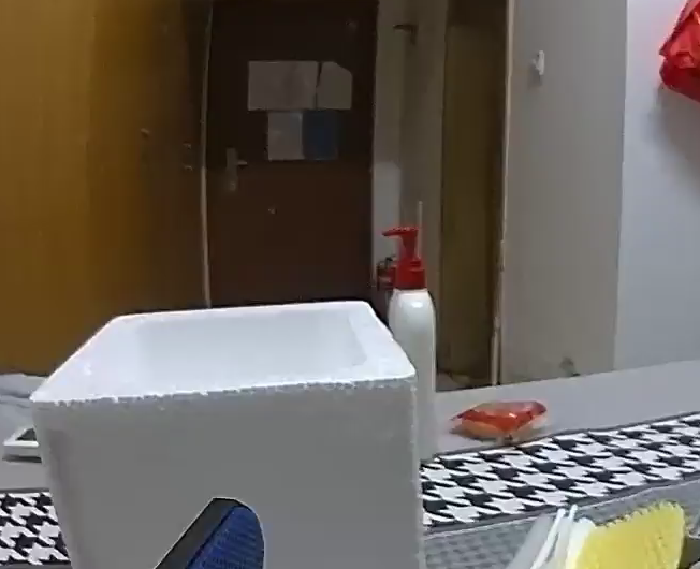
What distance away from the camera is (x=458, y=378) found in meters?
3.14

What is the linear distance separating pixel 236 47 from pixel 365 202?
4.170 ft

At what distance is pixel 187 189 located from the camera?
326.6 centimetres

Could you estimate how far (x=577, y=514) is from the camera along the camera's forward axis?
44.2 cm

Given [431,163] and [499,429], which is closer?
[499,429]

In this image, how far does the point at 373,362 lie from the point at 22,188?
141.4 cm

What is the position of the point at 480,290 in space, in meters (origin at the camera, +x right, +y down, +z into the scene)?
(0.611, 0.028, 3.062)

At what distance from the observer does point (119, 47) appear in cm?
165.0

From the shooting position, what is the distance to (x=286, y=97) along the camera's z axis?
12.920 ft

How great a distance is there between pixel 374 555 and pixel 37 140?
1436 mm

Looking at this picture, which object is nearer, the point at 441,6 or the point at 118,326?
the point at 118,326

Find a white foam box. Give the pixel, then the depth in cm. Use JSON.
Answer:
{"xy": [230, 484], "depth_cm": 27.3}

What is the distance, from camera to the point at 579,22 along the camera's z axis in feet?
5.51

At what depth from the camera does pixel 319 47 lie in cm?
391.5

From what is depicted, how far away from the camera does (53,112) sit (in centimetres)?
140.9

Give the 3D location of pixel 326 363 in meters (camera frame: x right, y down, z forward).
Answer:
(-0.016, 0.050, 0.427)

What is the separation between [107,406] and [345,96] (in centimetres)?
390.7

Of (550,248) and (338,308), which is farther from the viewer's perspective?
(550,248)
